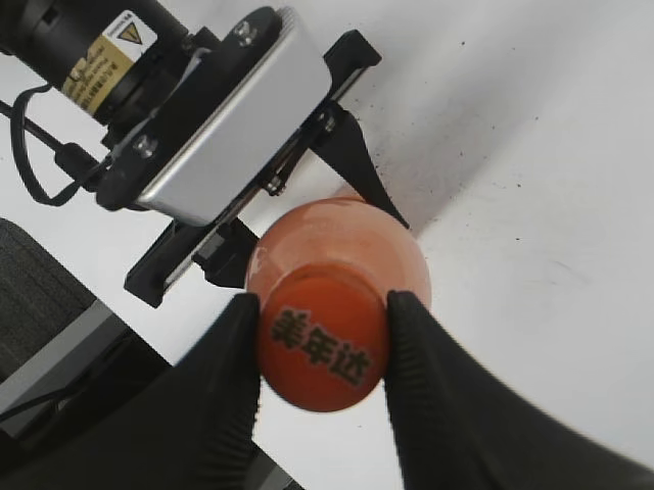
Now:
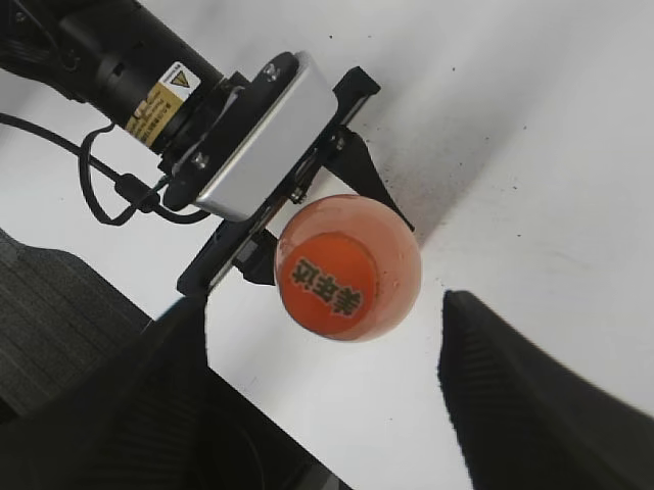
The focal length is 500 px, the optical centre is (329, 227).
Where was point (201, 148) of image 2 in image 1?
[149, 128]
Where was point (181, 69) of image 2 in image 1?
[132, 21]
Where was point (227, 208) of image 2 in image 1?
[181, 211]
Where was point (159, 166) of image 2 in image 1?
[103, 141]
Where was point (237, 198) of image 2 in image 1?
[195, 201]
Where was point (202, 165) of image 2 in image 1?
[148, 153]
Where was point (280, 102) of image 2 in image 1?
[256, 75]
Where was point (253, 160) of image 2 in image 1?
[217, 150]
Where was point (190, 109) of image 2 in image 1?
[143, 72]
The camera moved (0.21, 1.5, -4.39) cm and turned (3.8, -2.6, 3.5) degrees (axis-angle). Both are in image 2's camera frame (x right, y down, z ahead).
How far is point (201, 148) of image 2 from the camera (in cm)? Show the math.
In image 1: (149, 128)
Lens distortion: small
Corrected for the turn = (149, 128) rotated by (-3.8, 2.6, -3.5) degrees = (171, 173)
Parallax in x = 171 - 201 = -30 px
Pixels from centre = 171 - 329 = -158 px
Depth = (focal length * move right - pixels from centre * move ahead) / parallax = (500 * 0.21 - (-158) * (-4.39)) / (-30) = (105 - 693.62) / (-30) = -588.62 / (-30) = 19.6 cm
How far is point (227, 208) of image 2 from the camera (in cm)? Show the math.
In image 1: (181, 211)
Lens distortion: small
Corrected for the turn = (181, 211) rotated by (-3.8, 2.6, -3.5) degrees = (206, 252)
Parallax in y = 252 - 208 = 44 px
Pixels from centre = 252 - 227 = 25 px
Depth = (focal length * move down - pixels from centre * move ahead) / parallax = (500 * 1.5 - 25 * (-4.39)) / 44 = (750 - (-109.75)) / 44 = 859.75 / 44 = 19.5 cm
